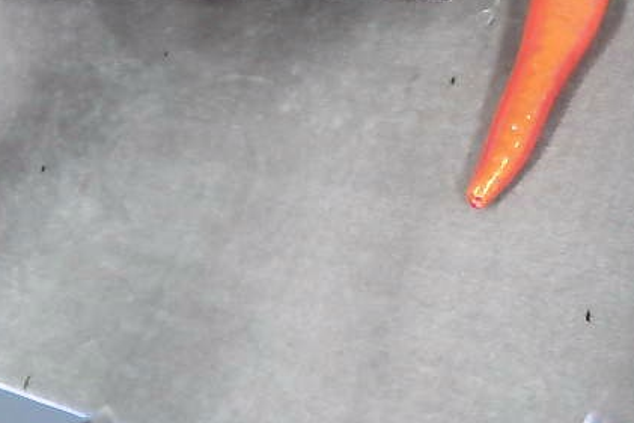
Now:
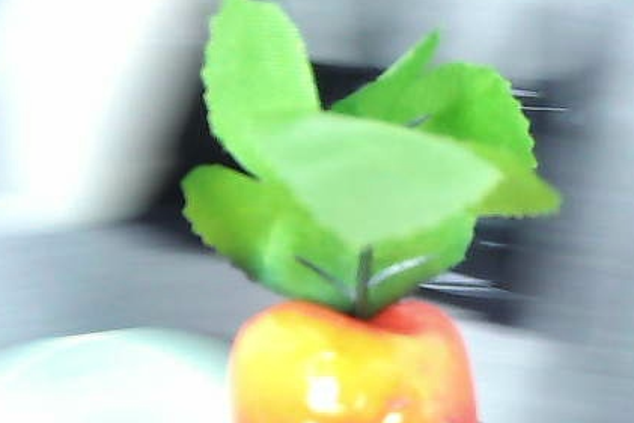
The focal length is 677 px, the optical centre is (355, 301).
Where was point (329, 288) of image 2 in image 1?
out of view
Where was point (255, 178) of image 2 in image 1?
out of view
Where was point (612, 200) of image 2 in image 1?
out of view
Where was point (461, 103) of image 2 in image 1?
out of view
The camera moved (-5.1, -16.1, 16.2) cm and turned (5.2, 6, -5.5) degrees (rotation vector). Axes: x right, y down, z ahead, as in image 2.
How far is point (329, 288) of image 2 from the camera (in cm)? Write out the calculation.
Match in image 1: out of view, so can't triangulate
Depth ≈ 10.3 cm
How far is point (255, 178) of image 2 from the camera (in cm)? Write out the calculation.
Match in image 1: out of view, so can't triangulate
Depth ≈ 11.1 cm
